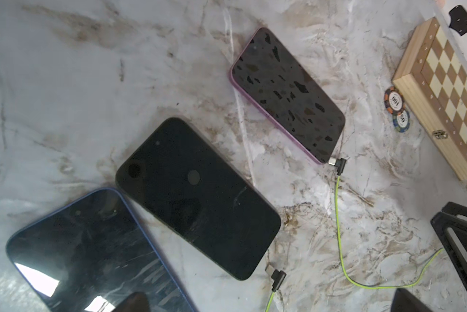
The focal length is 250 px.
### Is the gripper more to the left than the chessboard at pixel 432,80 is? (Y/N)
Y

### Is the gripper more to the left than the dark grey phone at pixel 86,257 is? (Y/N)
N

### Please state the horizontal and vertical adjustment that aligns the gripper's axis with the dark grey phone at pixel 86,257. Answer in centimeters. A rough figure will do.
13 to the left and 4 down

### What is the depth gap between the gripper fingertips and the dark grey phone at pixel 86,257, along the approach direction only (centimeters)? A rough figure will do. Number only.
6

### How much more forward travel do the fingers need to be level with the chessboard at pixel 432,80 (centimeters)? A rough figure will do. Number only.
32

